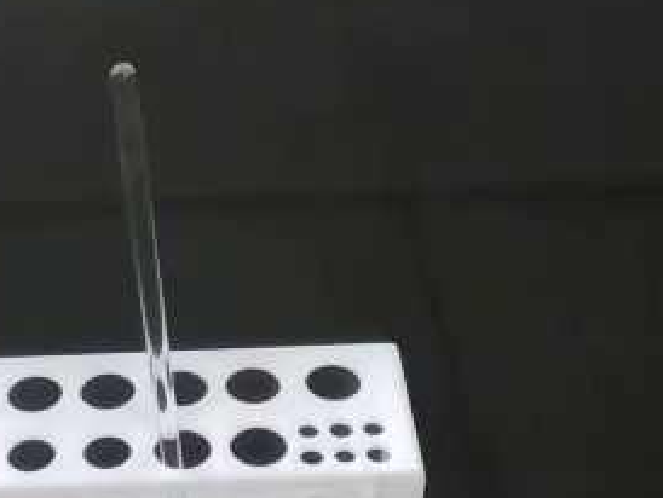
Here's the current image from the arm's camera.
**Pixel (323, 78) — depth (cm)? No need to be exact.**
91 cm

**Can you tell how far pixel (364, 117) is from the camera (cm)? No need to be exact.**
88 cm

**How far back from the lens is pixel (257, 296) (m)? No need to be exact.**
0.75 m

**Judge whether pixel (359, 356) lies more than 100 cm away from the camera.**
nope

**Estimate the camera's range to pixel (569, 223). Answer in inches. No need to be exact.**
32 in

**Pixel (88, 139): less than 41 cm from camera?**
nope

